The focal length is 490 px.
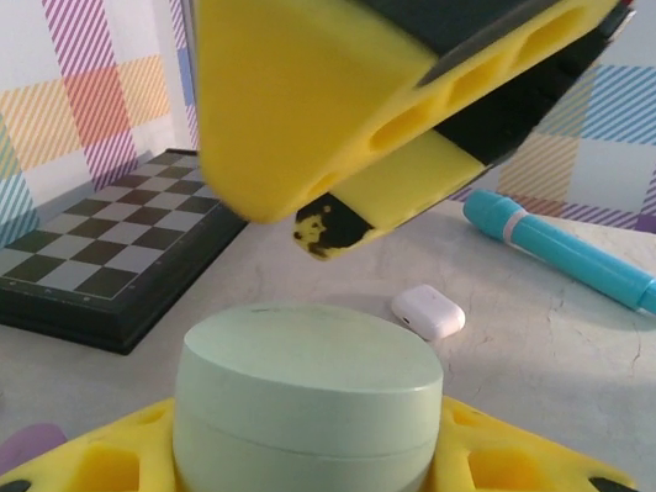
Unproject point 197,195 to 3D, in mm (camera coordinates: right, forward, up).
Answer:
(-152, 559, 59)

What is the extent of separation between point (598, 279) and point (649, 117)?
258 millimetres

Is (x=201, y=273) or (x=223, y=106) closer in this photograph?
(x=223, y=106)

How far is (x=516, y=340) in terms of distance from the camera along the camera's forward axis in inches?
15.79

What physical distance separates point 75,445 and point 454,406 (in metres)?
0.058

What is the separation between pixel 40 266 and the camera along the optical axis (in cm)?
42.7

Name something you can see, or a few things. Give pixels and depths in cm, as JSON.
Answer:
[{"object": "teal stick", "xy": [582, 257], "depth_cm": 46.5}, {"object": "pale green charging case", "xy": [305, 405], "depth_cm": 5.5}]

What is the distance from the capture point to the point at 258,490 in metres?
0.055

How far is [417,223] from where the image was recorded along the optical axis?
58.3 centimetres

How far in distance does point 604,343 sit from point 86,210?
0.523 m

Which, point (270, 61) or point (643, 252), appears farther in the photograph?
point (643, 252)

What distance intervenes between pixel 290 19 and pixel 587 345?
0.417 m

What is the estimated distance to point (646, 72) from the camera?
563 mm

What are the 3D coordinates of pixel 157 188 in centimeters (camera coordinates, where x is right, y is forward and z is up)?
(-20.8, 57.9, 7.0)

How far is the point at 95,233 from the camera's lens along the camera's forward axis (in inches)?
18.93

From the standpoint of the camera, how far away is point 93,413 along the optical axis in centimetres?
33.4

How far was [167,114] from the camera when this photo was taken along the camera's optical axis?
2.429 ft
